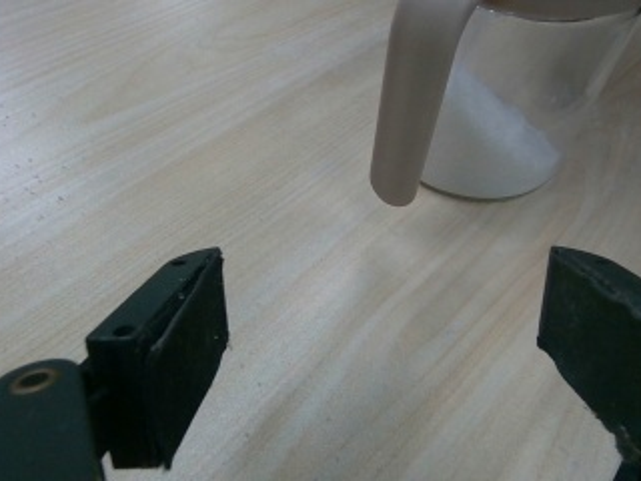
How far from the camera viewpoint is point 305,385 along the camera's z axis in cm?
13.5

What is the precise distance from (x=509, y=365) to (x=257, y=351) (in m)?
0.082

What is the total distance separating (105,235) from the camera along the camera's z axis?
0.172 metres

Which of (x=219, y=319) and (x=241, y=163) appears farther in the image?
(x=241, y=163)

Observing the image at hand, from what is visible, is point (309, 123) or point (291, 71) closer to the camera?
point (309, 123)

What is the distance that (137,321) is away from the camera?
0.068 m

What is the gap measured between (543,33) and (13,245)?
0.639ft

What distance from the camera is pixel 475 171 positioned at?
16.7cm

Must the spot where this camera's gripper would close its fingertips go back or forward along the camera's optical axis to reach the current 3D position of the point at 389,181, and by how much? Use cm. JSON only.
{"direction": "forward", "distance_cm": 2.6}

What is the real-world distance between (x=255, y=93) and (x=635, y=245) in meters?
0.186

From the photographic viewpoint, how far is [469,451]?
4.82 inches

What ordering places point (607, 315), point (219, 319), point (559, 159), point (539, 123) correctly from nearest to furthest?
point (607, 315), point (219, 319), point (539, 123), point (559, 159)

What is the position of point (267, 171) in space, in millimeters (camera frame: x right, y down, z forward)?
(-23, -30, 191)

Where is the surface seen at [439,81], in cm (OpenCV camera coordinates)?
(3.1, -4.1, 11.0)

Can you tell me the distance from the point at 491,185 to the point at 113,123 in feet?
0.572

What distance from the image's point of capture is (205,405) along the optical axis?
0.133 metres

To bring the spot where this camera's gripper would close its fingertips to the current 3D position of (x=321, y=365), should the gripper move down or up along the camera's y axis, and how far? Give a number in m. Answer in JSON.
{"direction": "down", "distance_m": 0.032}

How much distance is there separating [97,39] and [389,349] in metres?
0.241

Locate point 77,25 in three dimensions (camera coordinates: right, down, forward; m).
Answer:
(-0.143, -0.127, 0.265)

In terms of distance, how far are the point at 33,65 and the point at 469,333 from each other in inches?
10.11

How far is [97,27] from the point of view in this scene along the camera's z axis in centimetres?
26.4

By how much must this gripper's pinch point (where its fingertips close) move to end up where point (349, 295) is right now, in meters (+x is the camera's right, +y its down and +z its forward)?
(-0.007, 0.012, 0.042)

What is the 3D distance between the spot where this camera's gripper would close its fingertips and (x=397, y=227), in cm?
6.1

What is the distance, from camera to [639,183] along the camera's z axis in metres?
0.182

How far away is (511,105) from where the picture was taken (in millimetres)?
141

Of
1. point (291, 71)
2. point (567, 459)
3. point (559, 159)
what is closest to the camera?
point (567, 459)

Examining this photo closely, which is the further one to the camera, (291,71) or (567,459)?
(291,71)
